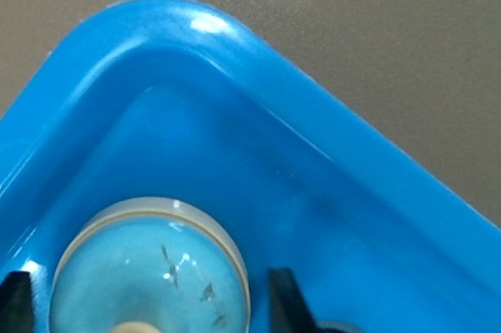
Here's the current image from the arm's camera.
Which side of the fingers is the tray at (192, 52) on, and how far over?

1.3cm to the right

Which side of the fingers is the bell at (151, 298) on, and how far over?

0.2cm to the right

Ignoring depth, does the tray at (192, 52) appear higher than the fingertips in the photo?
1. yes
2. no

1.

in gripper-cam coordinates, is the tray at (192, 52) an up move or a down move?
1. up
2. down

1.

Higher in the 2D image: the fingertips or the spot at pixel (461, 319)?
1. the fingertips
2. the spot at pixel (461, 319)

1.

